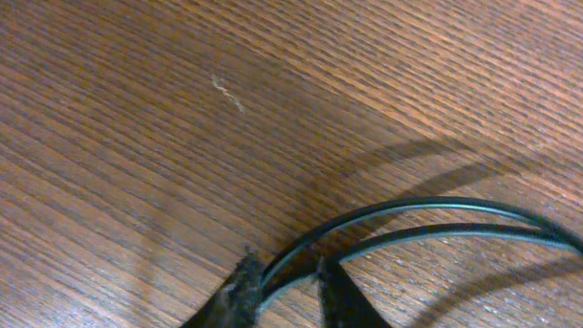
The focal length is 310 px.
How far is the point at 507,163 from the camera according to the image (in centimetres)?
10.1

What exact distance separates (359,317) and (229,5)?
4.26 inches

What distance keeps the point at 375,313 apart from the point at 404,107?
6.9 centimetres

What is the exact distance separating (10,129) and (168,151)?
6.3 centimetres

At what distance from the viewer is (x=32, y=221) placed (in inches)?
4.56

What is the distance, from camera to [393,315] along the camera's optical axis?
0.102m

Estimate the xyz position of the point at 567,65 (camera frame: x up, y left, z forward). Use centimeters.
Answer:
(3.3, -9.2, 10.1)

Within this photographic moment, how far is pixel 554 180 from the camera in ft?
0.326

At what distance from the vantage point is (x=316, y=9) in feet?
0.359

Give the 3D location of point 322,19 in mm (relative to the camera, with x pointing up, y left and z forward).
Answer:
(51, -11, 109)

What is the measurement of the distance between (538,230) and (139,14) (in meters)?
0.159

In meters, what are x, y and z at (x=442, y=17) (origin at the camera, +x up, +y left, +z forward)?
(0.051, -0.052, 0.105)

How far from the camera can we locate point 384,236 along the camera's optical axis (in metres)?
0.104

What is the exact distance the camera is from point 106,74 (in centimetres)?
11.6

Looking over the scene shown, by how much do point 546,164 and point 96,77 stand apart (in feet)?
0.529

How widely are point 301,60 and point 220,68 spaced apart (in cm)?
2.9

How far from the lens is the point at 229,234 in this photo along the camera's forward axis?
0.109 m

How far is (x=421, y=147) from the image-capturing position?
104 mm
